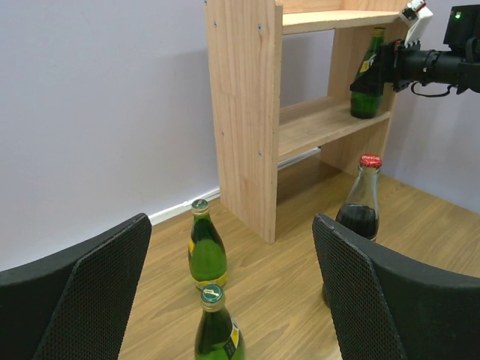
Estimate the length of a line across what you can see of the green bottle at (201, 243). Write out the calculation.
Actual size ≈ 5.7 cm
Opposite edges: (189, 245), (221, 241)
Apparent size = √((221 - 189)² + (245 - 241)²) = 32 px
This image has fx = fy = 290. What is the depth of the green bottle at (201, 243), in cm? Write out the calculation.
Depth = focal length × actual size / apparent size = 290 × 5.7 / 32 = 51.7 cm
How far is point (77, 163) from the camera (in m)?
0.589
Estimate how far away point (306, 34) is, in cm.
79.7
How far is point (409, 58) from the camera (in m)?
0.556
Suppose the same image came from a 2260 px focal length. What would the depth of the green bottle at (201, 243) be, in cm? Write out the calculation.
Depth = focal length × actual size / apparent size = 2260 × 5.7 / 32 = 402.6 cm
